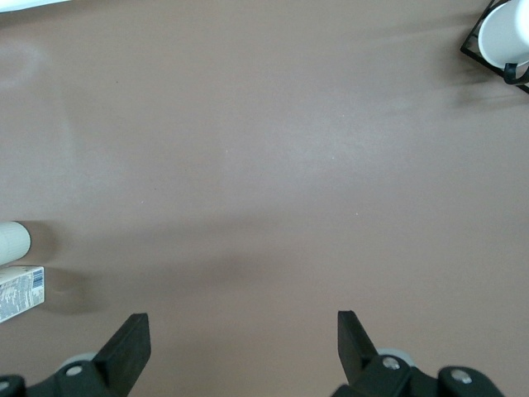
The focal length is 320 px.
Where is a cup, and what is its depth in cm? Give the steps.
Position in the image: (12, 238)
Endpoints: (15, 222), (15, 260)
Size in pixels = 260 - 222 = 38 px
Actual size: about 7.3 cm
Distance = focal length * actual size / size in pixels = 320 * 7.3 / 38 = 61.5 cm
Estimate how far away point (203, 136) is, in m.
0.59
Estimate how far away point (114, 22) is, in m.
0.59
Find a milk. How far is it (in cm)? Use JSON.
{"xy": [18, 294], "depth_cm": 57.3}
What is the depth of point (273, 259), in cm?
60.4
